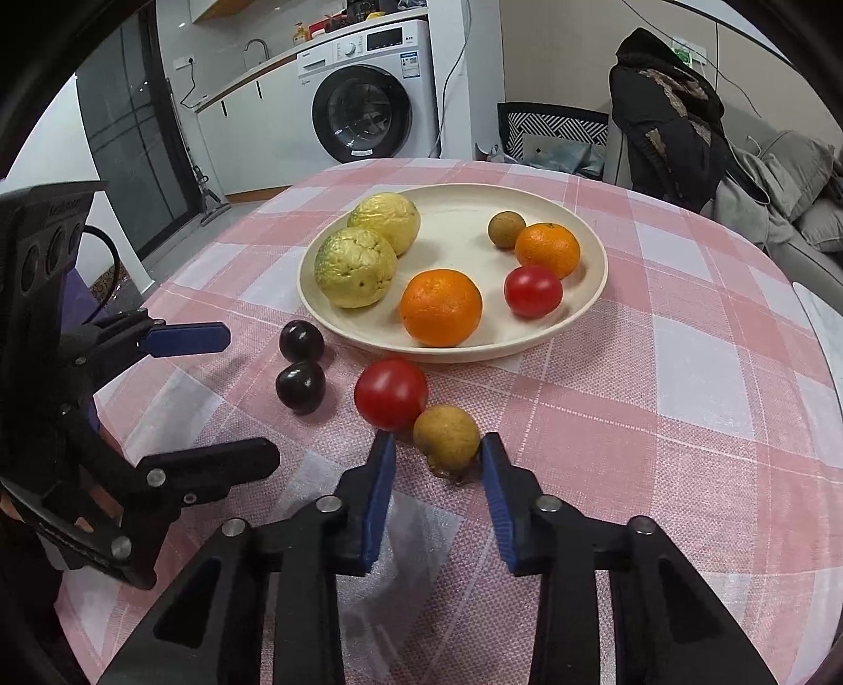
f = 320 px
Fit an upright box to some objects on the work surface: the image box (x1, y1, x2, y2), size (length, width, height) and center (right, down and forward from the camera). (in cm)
- black cherry tomato: [276, 360, 326, 415], [2.4, 1.8, 2.1], [-5.6, 2.3, 14.6] cm

